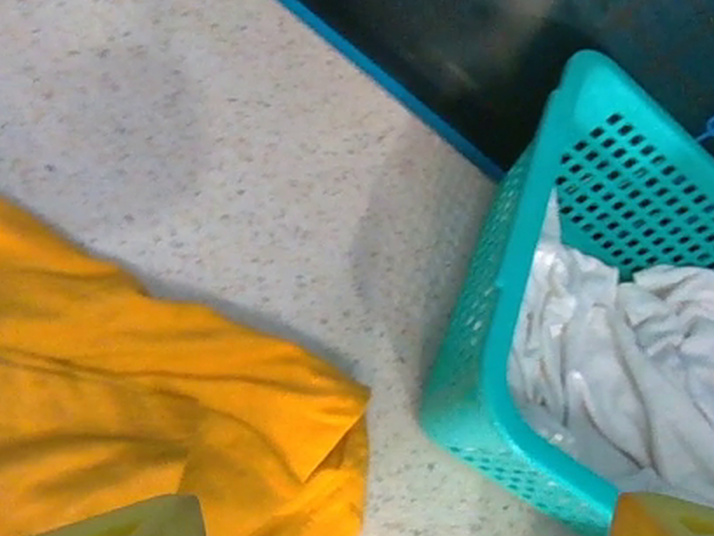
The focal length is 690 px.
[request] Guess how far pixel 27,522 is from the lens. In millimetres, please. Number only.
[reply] 250
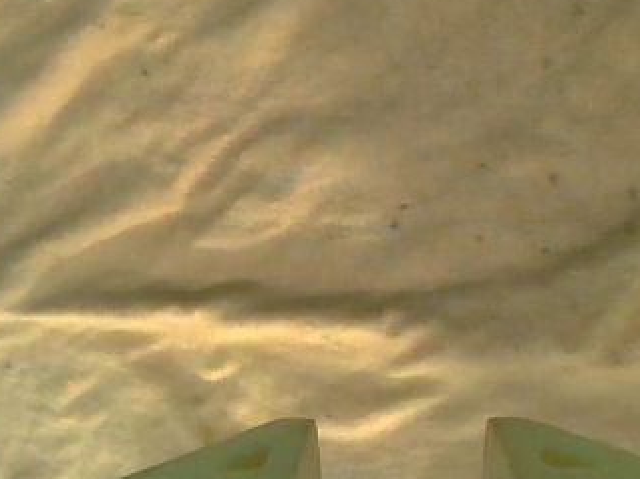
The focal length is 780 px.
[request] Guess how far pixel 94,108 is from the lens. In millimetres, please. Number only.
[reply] 276
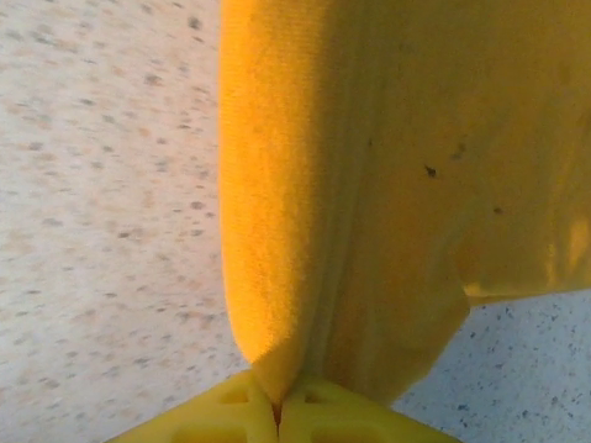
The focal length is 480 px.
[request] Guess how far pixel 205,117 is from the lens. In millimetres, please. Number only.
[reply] 168
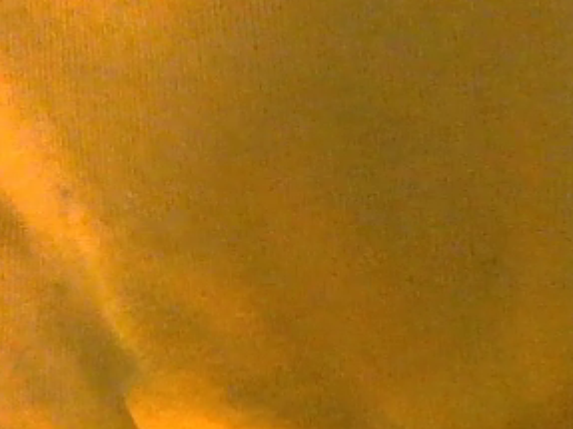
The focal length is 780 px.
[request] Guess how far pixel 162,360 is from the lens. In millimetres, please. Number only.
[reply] 89
